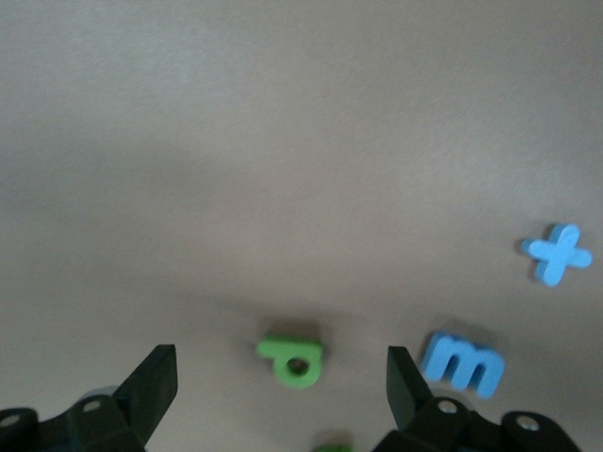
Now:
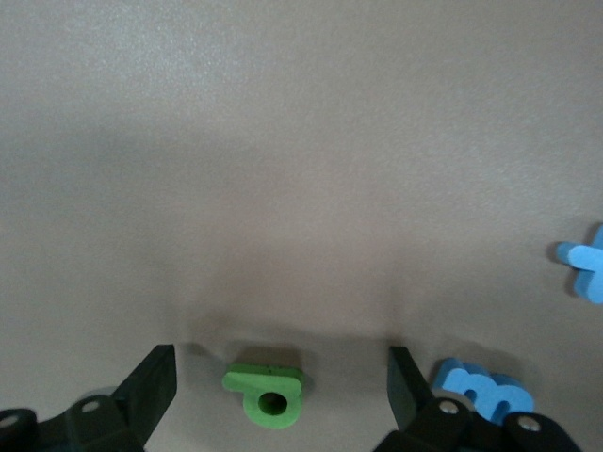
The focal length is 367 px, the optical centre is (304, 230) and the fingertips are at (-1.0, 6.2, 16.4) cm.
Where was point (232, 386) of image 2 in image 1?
[264, 354]
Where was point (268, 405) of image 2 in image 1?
[294, 369]
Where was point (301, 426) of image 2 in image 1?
[320, 386]
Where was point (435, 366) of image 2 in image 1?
[427, 337]
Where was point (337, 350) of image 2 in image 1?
[350, 324]
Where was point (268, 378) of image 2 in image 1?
[293, 346]
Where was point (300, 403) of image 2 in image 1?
[319, 367]
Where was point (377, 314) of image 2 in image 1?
[380, 297]
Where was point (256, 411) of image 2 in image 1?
[283, 375]
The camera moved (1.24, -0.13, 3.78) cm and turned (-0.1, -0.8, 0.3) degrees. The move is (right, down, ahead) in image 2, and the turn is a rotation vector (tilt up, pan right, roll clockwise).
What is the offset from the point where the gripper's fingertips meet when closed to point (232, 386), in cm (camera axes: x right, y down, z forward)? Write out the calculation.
Match in image 1: (264, 354)
Lens distortion: small
Without the rotation = (264, 354) rotated by (0.1, 0.8, -0.3) degrees = (270, 353)
Parallax in x = 270 - 232 = 38 px
Pixels from centre = 270 - 304 = -34 px
Depth = (focal length · move right - pixels from centre · move ahead) / parallax = (367 · 1.24 - (-34) · 3.78) / 38 = (455.08 - (-128.52)) / 38 = 583.6 / 38 = 15.4 cm
Right of the camera = (x - centre x) · depth / focal length = (232 - 304) · 15.4 / 367 = -3.0 cm
Down from the camera = (y - centre y) · depth / focal length = (386 - 230) · 15.4 / 367 = 6.5 cm
Offset = (right, down, depth) - fingertips = (-3.0, 6.5, 15.4) - (-1.0, 6.2, 16.4) = (-2.0, 0.3, -1.0) cm
Between the fingers? maybe
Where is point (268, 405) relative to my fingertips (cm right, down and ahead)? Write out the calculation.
Match in image 1: (294, 369)
Lens distortion: small
Without the rotation = (294, 369) rotated by (0.1, 0.8, -0.3) degrees = (300, 368)
Parallax in y = 368 - 405 = -37 px
Pixels from centre = 368 - 230 = 138 px
Depth = (focal length · move down - pixels from centre · move ahead) / parallax = (367 · (-0.13) - 138 · 3.78) / (-37) = (-47.71 - 521.64) / (-37) = -569.35 / (-37) = 15.4 cm
Right of the camera = (x - centre x) · depth / focal length = (268 - 304) · 15.4 / 367 = -1.5 cm
Down from the camera = (y - centre y) · depth / focal length = (405 - 230) · 15.4 / 367 = 7.3 cm
Offset = (right, down, depth) - fingertips = (-1.5, 7.3, 15.4) - (-1.0, 6.2, 16.4) = (-0.5, 1.1, -1.0) cm
Between the fingers? maybe
